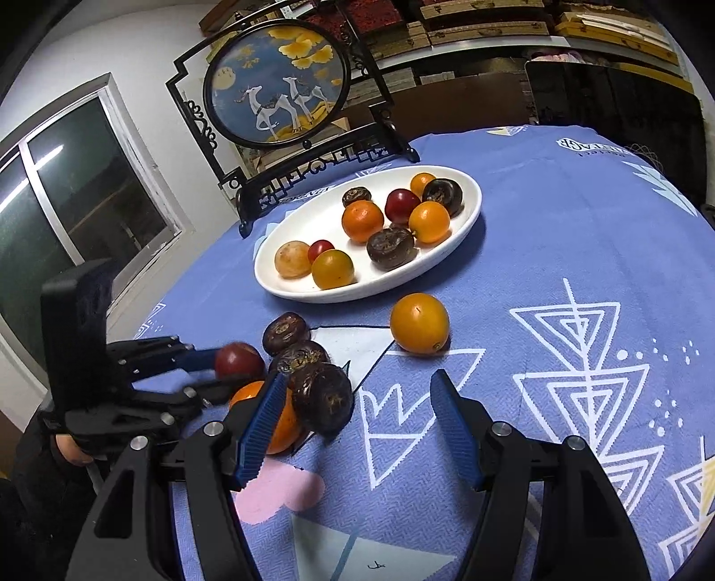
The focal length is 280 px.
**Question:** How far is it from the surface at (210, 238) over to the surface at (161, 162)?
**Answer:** 535 millimeters

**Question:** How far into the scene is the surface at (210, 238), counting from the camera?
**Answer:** 1339 millimeters

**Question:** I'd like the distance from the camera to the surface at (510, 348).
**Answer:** 149 millimeters

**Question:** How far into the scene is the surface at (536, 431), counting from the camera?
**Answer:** 107 millimeters

